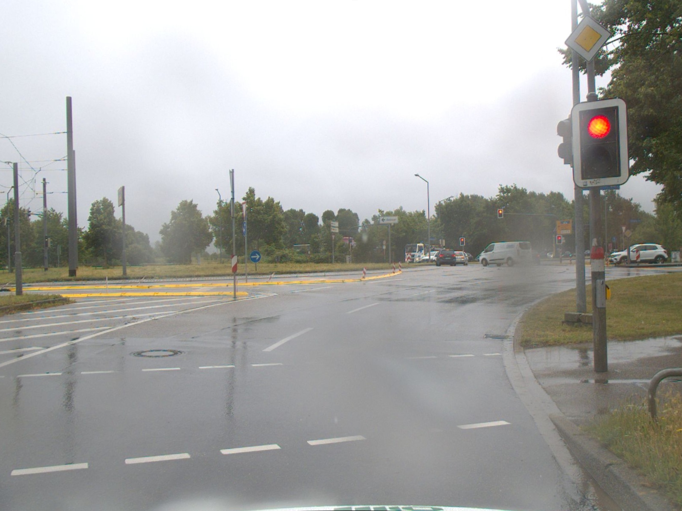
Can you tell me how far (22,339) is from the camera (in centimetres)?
1157

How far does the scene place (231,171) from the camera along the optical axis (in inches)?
819

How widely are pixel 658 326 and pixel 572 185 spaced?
4.83 meters

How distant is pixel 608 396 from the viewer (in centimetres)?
712

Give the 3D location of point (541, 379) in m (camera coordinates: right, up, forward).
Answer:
(2.40, -1.41, 8.20)

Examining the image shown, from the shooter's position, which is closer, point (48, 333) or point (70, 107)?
point (48, 333)

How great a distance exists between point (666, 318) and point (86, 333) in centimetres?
1127

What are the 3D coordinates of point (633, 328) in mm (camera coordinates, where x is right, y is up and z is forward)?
(5063, -1195, 11826)

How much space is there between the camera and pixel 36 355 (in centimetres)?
989

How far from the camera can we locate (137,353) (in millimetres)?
9937

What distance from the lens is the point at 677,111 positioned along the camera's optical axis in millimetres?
15578

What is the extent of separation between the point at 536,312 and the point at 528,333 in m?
3.06

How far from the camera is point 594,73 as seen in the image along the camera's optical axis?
333 inches

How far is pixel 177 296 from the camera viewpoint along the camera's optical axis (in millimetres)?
21681

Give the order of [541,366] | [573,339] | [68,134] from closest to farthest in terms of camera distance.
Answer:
1. [541,366]
2. [573,339]
3. [68,134]

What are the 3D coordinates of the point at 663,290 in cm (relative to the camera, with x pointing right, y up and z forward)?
(1004, -104, 2123)

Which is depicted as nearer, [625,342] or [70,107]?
[625,342]

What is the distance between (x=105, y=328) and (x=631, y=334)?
9.52 meters

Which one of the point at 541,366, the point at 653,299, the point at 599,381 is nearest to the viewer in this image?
the point at 599,381

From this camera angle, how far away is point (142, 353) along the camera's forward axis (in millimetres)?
9906

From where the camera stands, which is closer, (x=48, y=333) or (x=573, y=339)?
(x=573, y=339)

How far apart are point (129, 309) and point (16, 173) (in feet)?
16.7

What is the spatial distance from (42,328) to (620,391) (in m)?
10.2
